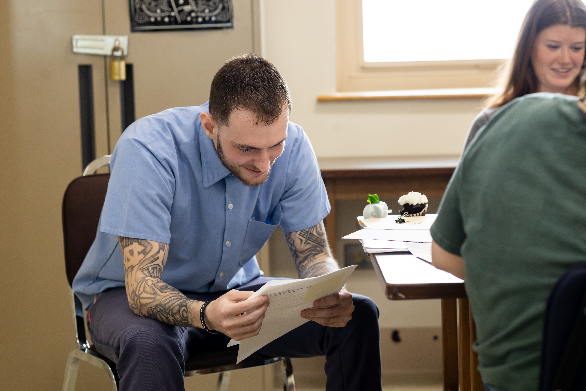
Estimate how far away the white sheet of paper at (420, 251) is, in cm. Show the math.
Opposite edges: (405, 245), (431, 245)
True size: about 5.6 cm
Size in pixels = 431 - 405 = 26 px
Focal length: about 1530 px
Distance from the camera = focal length * true size / size in pixels = 1530 * 5.6 / 26 = 329.5 cm
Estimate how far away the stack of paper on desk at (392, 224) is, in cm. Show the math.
Opposite edges: (359, 223), (434, 221)
True size: about 17.2 cm
Size in pixels = sqrt((434 - 359)^2 + (223 - 221)^2) = 75 px
Distance from the camera = focal length * true size / size in pixels = 1530 * 17.2 / 75 = 350.9 cm
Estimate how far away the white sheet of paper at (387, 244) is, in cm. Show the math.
Opposite edges: (362, 243), (406, 245)
True size: about 9.6 cm
Size in pixels = sqrt((406 - 362)^2 + (245 - 243)^2) = 44 px
Distance from the camera = focal length * true size / size in pixels = 1530 * 9.6 / 44 = 333.8 cm
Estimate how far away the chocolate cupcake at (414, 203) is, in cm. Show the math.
Opposite edges: (397, 202), (427, 202)
True size: about 7.1 cm
Size in pixels = 427 - 397 = 30 px
Distance from the camera = focal length * true size / size in pixels = 1530 * 7.1 / 30 = 362.1 cm
